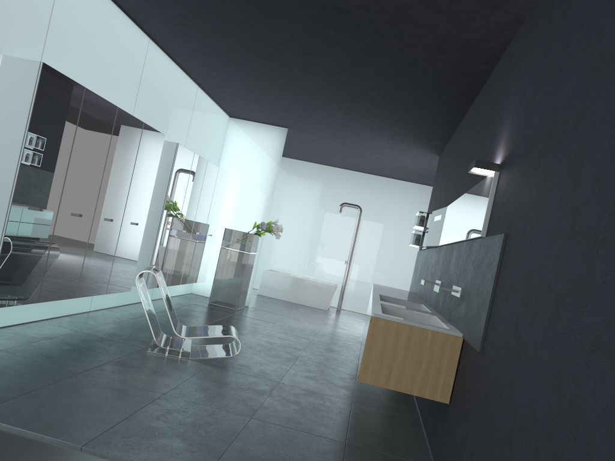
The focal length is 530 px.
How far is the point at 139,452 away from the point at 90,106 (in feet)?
12.0

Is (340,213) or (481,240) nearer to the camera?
(481,240)

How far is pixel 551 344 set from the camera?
7.52 ft

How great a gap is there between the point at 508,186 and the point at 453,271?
67.2 inches

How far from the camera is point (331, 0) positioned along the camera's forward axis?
196 inches

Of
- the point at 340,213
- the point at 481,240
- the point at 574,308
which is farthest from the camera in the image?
the point at 340,213

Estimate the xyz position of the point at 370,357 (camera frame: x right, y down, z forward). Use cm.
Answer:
(50, 92, 424)

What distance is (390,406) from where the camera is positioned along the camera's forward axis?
5715mm

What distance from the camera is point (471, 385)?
358 cm

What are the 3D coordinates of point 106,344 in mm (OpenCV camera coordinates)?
(-2159, 1098, 5723)

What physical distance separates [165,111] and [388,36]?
3989mm

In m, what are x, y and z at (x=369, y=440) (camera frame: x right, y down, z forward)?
(0.52, 1.68, 4.51)

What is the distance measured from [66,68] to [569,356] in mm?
5501

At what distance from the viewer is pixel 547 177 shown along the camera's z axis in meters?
2.89

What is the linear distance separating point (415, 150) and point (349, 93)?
3146mm

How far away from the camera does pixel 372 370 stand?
167 inches

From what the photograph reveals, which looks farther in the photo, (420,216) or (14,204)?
(420,216)

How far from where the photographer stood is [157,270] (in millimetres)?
6056

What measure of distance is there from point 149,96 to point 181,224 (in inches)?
83.1

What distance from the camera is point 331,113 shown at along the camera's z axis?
9.05m

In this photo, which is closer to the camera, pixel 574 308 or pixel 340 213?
pixel 574 308

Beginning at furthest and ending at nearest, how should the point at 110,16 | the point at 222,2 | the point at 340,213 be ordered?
1. the point at 340,213
2. the point at 110,16
3. the point at 222,2

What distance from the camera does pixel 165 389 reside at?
4655 millimetres
